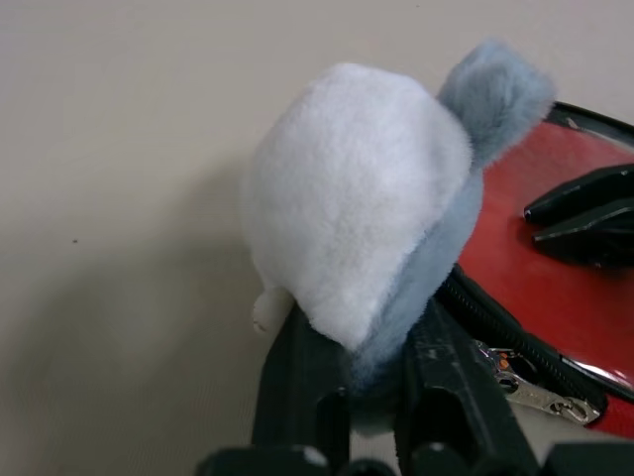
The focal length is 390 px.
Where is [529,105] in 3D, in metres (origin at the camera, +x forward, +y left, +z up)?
(0.067, -0.037, 0.023)

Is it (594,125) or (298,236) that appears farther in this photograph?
(594,125)

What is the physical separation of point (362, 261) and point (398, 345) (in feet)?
0.057

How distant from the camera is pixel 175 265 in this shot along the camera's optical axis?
126mm

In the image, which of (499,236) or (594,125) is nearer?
(499,236)

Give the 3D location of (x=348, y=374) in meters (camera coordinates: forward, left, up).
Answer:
(0.062, -0.005, -0.021)

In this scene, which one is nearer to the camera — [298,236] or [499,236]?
[298,236]

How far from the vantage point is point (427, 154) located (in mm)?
66

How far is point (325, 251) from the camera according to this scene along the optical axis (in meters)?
0.066

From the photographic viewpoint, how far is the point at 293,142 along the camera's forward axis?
72 millimetres

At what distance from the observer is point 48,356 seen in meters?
0.108

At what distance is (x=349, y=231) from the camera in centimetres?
6.4

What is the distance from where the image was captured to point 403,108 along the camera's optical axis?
0.070 meters

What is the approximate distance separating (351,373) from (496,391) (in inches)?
0.89

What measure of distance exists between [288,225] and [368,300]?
2.0 cm

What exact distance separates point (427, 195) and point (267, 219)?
0.029 m

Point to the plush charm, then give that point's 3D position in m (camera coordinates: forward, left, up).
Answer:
[368, 209], at (0.064, -0.008, 0.005)

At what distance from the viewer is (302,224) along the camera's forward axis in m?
0.068
